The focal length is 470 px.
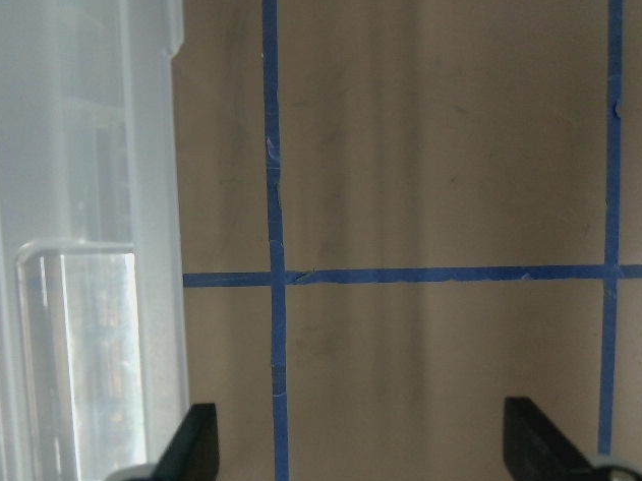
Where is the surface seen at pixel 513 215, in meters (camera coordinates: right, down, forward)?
(0.135, -0.018, 0.333)

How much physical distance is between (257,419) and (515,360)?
191 millimetres

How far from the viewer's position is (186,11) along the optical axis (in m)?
0.319

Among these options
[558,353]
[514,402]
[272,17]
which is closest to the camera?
[514,402]

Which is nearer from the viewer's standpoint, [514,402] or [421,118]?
[514,402]

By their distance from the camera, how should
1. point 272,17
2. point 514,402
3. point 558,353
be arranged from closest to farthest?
1. point 514,402
2. point 272,17
3. point 558,353

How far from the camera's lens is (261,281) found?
335 mm

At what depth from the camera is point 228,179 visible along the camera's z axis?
1.078ft

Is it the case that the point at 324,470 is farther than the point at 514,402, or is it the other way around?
the point at 324,470

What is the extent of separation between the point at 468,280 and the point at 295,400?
15.1cm

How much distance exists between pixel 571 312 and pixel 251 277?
0.755 ft

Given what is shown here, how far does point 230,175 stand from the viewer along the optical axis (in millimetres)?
328

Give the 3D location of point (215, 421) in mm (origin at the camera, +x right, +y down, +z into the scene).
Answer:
(-32, 55, 145)

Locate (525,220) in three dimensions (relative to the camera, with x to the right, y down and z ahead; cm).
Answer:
(14.4, -1.4, 33.4)

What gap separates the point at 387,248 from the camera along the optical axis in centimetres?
33.4

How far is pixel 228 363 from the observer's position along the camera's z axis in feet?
1.112

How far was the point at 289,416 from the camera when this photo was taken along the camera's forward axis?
34.3cm

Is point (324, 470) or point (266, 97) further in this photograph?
point (324, 470)

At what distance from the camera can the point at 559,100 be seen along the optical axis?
1.073 ft

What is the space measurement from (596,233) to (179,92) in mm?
308

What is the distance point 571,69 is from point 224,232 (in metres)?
0.266

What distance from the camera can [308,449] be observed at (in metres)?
0.345

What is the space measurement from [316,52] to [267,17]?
0.041 meters
